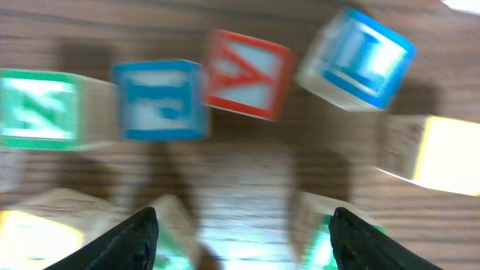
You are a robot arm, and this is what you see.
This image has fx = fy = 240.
**Question:** The arm nudges the blue-lettered cube seen at x=162, y=112 directly toward the block seen at x=358, y=58. In which image direction does the blue-lettered cube seen at x=162, y=112 move, right or left?
**Answer:** right

**Question:** If a robot misplaced the blue-lettered cube seen at x=162, y=112 onto the block seen at x=358, y=58's location, which direction in the image fixes it, right or left?
**Answer:** left

